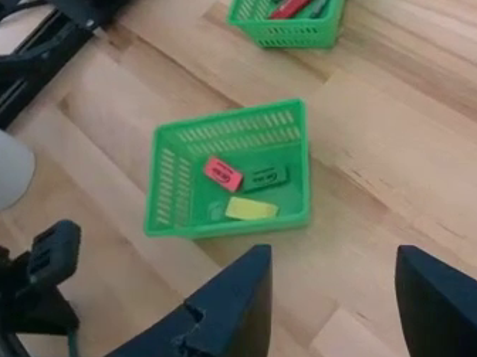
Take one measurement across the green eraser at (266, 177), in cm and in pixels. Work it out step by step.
Physical span ≈ 4.5 cm
Endpoints: (243, 182), (286, 173)
Span in the image = √((286 - 243)² + (182 - 173)²) = 44 px
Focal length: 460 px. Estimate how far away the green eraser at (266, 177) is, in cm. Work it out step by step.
Depth = focal length · physical span / span in the image = 460 · 4.5 / 44 = 47.0 cm
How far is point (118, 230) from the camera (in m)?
0.488
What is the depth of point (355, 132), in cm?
44.7
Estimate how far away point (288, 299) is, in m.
0.405
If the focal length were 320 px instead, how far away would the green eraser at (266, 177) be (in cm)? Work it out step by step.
Depth = focal length · physical span / span in the image = 320 · 4.5 / 44 = 32.7 cm
